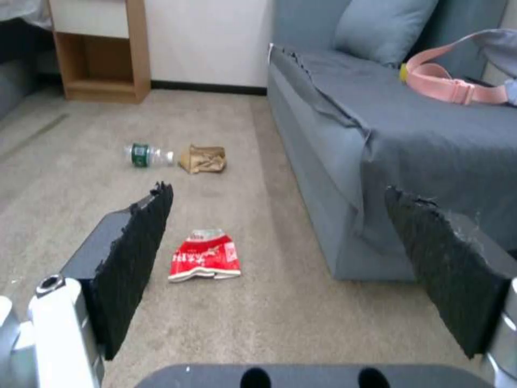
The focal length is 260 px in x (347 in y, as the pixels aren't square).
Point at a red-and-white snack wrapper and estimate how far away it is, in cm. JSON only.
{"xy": [207, 255], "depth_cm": 65.7}
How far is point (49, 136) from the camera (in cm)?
113.3
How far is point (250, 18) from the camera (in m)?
1.750
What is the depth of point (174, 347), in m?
0.505
